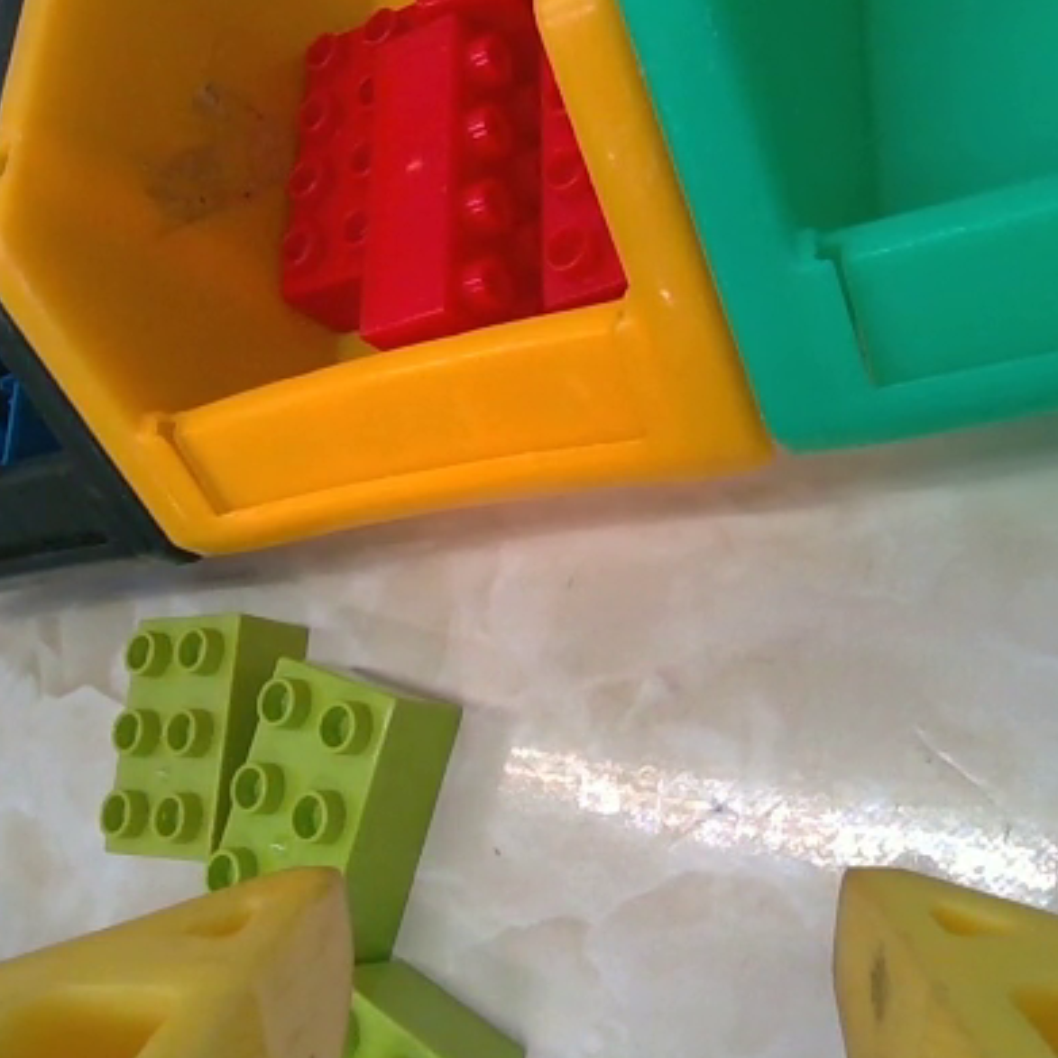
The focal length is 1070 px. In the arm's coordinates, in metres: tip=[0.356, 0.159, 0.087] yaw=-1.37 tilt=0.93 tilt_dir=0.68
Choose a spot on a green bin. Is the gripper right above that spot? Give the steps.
Green bin: pixel (1021, 131)
Where the gripper would land: (867, 909)
Offset right in the image ≈ 0.038 m
Offset up in the image ≈ 0.117 m
Image right, in the arm's axes = (cos(yaw), sin(yaw)) = (cos(-1.37), sin(-1.37)) = (0.199, -0.980)
Image up, in the arm's axes = (-sin(yaw), cos(yaw)) = (0.980, 0.199)
Move = offset right × image right + offset up × image up = 0.038 × (0.199, -0.980) + 0.117 × (0.980, 0.199) = (0.122, -0.014) m
Goal = tip + move = (0.356, 0.159) + (0.122, -0.014) = (0.478, 0.145) m
Distance to move = √(0.122² + (-0.014)²) = 0.123 m
Lined up (within 0.02 m)? 0.123 ≥ 0.02, so no
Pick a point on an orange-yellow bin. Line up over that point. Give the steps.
Orange-yellow bin: pixel (428, 428)
Where the gripper would land: (867, 909)
Offset right in the image ≈ -0.050 m
Offset up in the image ≈ 0.072 m
Image right, in the arm's axes = (cos(yaw), sin(yaw)) = (cos(-1.37), sin(-1.37)) = (0.199, -0.980)
Image up, in the arm's axes = (-sin(yaw), cos(yaw)) = (0.980, 0.199)
Move = offset right × image right + offset up × image up = -0.050 × (0.199, -0.980) + 0.072 × (0.980, 0.199) = (0.061, 0.063) m
Goal = tip + move = (0.356, 0.159) + (0.061, 0.063) = (0.417, 0.222) m
Distance to move = √(0.061² + 0.063²) = 0.088 m
Lined up already (within 0.02 m)? 0.088 ≥ 0.02, so no
